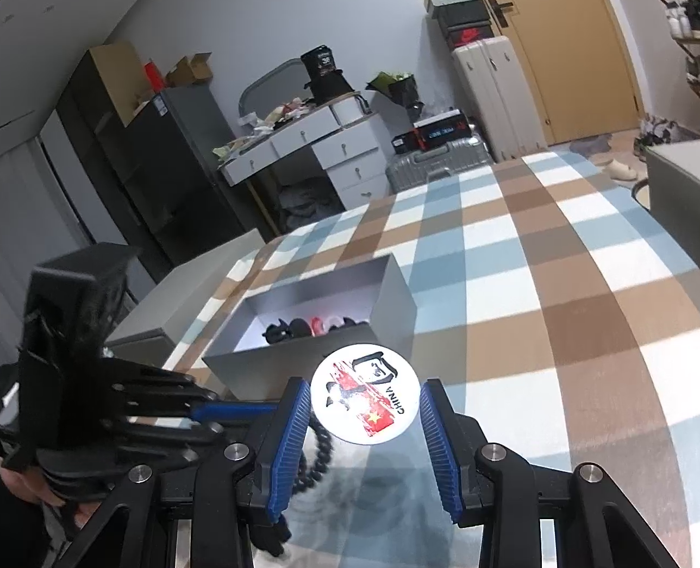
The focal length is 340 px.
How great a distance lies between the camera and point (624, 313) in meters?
0.184

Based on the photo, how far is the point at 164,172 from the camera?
198.9cm

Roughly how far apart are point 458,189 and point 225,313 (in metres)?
0.449

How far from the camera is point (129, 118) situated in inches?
73.81

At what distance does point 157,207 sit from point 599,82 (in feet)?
10.456

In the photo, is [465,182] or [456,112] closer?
[465,182]

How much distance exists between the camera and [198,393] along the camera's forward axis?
193 mm

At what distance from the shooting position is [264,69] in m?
1.892

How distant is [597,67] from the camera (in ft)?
4.338

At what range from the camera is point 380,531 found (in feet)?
0.500

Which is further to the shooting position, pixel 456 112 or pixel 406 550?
pixel 456 112

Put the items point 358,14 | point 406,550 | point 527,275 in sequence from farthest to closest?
point 358,14
point 527,275
point 406,550

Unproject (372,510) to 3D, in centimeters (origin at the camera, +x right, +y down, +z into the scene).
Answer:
(1.2, 13.5, 16.6)

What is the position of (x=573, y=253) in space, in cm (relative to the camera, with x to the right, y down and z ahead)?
(21.1, -3.1, 26.6)

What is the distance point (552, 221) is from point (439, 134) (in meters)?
1.159

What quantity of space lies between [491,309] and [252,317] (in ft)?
0.831

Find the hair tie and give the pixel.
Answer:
(322, 458)

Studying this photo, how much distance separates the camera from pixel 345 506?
176 millimetres

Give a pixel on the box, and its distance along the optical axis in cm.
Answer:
(395, 303), 26.4 cm

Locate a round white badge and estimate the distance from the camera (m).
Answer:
[364,402], 0.121 m
